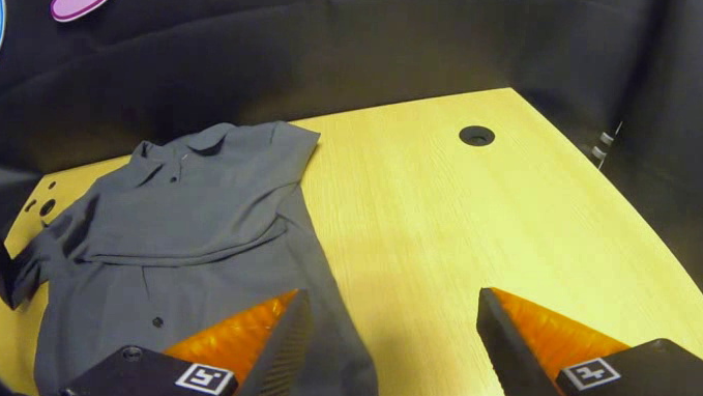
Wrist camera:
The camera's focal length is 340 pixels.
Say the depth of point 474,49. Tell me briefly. The camera is 18.2 inches from point 474,49.
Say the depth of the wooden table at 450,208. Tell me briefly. The camera is 14.3 inches from the wooden table at 450,208.
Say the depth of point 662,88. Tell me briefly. The camera is 15.1 inches from point 662,88.
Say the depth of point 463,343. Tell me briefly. The camera is 9.8 inches from point 463,343.
